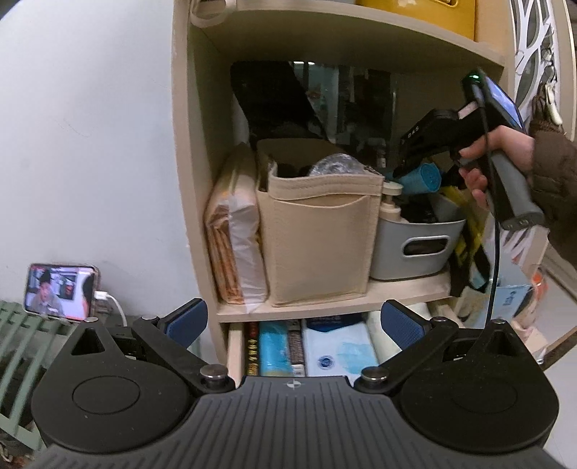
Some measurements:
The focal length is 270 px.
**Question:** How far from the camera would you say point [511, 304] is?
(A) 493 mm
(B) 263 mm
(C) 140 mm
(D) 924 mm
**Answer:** A

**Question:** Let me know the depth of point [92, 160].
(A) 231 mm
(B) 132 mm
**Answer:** A

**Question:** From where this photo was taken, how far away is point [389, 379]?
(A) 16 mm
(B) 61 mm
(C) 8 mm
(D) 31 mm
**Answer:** B

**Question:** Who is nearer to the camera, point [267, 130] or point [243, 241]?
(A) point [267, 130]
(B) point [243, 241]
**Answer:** B

